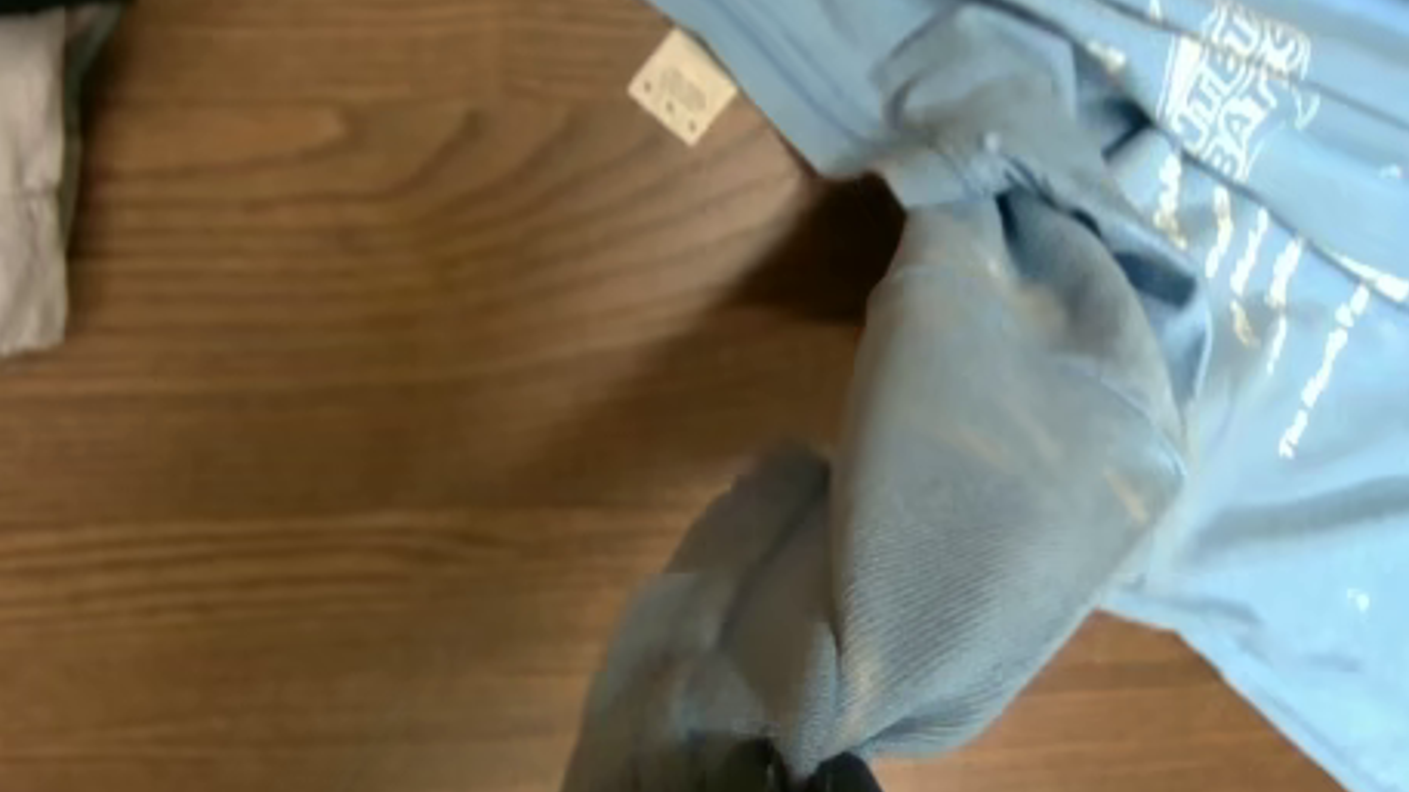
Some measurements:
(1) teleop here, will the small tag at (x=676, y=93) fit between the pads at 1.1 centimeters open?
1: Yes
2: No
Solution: 2
